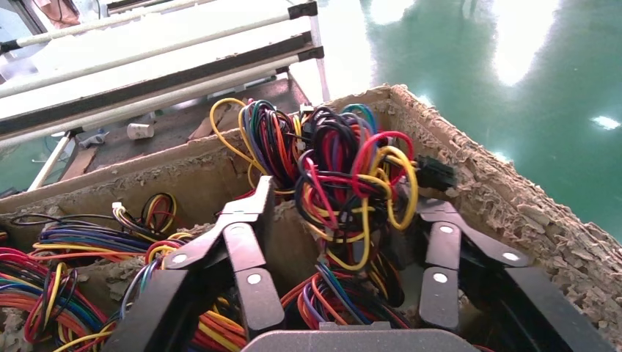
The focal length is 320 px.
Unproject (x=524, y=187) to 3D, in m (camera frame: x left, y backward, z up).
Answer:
(-0.106, -0.159, -0.004)

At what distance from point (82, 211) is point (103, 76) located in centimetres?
75.1

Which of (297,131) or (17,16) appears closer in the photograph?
(297,131)

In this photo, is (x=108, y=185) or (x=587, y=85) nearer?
(x=108, y=185)

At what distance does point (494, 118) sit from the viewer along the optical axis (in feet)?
5.28

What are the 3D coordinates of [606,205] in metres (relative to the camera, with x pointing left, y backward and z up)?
(-1.042, -1.124, -0.093)

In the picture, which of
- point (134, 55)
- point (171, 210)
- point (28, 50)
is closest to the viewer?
point (171, 210)

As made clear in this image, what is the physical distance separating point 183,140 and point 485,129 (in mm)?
1400

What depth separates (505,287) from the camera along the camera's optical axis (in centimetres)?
9.2

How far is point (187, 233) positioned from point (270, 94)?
1.35 m

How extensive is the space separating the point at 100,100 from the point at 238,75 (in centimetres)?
34.8

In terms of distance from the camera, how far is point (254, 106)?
19.3cm

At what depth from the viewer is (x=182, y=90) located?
0.83m

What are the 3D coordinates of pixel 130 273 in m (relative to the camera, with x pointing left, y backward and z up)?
(0.113, -0.197, -0.058)

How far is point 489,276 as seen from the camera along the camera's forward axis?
0.327ft

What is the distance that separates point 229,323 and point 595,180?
1551mm

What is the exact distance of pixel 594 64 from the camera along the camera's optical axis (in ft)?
5.94

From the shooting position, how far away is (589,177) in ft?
4.04

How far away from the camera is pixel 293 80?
1.51 m

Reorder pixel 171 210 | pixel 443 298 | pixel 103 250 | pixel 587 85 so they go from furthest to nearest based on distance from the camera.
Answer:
1. pixel 587 85
2. pixel 171 210
3. pixel 103 250
4. pixel 443 298

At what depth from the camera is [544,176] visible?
1273 mm

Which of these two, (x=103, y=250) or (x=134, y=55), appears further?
(x=134, y=55)

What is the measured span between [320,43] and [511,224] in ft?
2.65
